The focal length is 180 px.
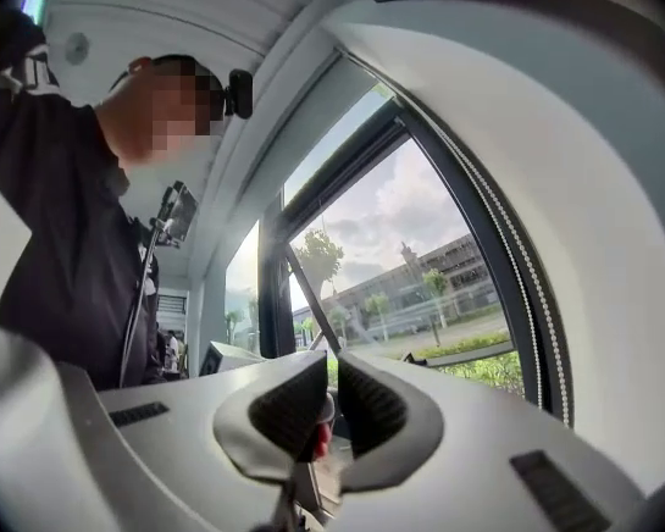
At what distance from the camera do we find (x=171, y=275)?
10.289 ft

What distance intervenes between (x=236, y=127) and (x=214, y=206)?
88.7cm

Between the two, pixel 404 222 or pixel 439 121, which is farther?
pixel 404 222

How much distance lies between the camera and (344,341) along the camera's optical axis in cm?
85.9

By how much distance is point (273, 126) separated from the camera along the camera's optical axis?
99.9cm

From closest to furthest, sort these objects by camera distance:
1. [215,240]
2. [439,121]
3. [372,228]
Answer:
[439,121]
[372,228]
[215,240]

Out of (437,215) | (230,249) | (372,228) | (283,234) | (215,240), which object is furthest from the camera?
(215,240)

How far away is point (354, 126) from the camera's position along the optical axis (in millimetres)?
543

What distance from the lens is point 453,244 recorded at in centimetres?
53.0

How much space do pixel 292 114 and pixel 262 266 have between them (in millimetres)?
960

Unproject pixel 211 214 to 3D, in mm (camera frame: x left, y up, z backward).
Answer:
(1309, 559, -1756)

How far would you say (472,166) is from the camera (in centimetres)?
26.1

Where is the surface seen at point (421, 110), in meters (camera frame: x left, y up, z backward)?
(-0.218, 0.381, -0.344)

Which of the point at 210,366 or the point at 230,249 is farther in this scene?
the point at 230,249

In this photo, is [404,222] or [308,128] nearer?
[404,222]

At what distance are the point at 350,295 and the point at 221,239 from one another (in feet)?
5.796

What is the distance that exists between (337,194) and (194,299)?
3447 mm

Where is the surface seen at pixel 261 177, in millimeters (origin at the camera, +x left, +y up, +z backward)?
(484, 603, -1142)

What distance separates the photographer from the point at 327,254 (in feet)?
2.693

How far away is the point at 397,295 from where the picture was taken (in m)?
0.678

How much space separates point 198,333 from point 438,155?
137.66 inches

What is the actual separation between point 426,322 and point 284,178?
2.955ft

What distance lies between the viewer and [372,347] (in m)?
0.773
